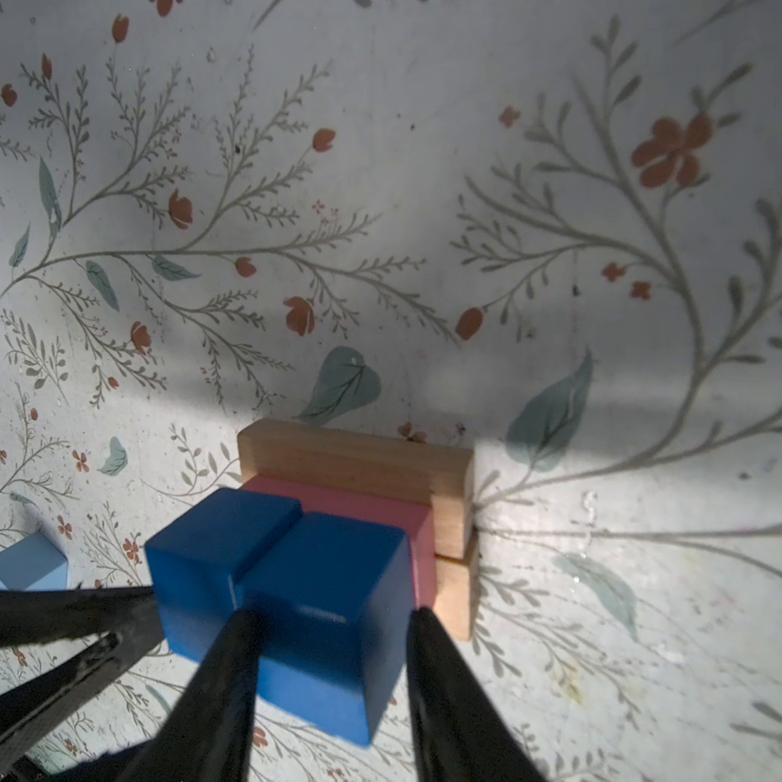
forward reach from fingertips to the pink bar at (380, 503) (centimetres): 3.2
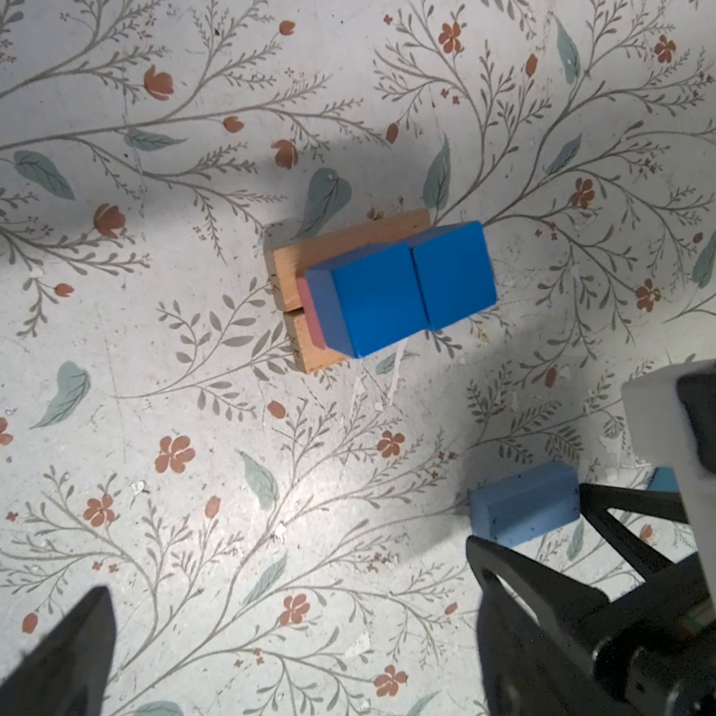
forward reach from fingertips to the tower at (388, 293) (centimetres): 9.2
